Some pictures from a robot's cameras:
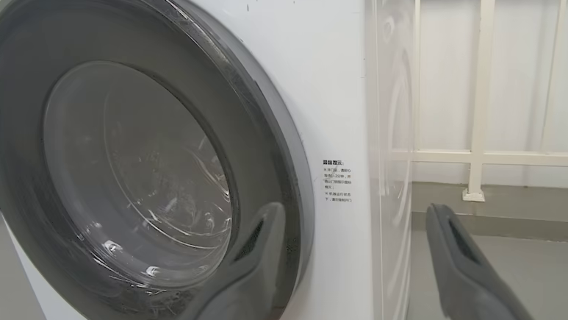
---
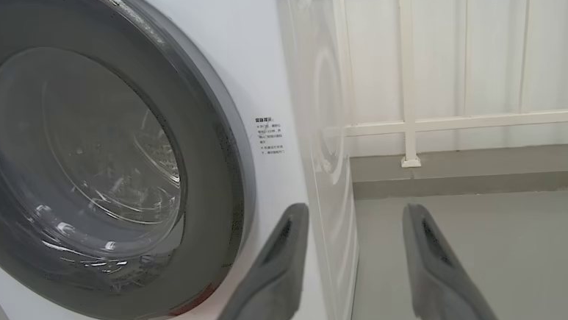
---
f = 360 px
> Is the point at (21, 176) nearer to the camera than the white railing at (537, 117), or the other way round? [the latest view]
The point at (21, 176), by the look of it.
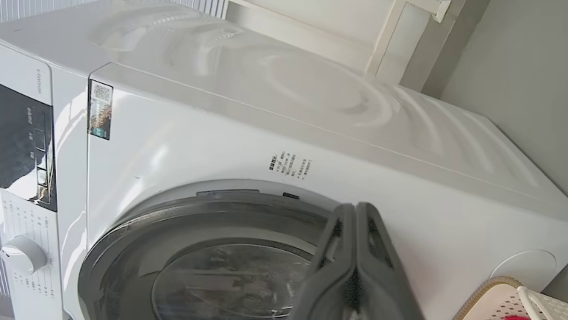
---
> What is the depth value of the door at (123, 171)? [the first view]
Approximately 58.1cm.
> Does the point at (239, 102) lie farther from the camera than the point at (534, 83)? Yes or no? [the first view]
No
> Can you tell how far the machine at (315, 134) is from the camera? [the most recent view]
It's 46.7cm away.
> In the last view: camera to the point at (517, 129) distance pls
76.6cm or so.
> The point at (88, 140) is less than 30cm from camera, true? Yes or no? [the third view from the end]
No
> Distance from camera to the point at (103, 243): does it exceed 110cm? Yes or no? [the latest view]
No
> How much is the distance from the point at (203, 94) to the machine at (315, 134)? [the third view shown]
Around 14.6cm, point to point.
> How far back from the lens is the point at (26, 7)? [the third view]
It's about 147.2cm away.
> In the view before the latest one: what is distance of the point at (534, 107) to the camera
Roughly 130.5cm.
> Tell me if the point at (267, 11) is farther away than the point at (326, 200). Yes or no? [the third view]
Yes
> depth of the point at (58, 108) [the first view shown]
Looks like 54.5cm.
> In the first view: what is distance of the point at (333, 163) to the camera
About 38.2cm.
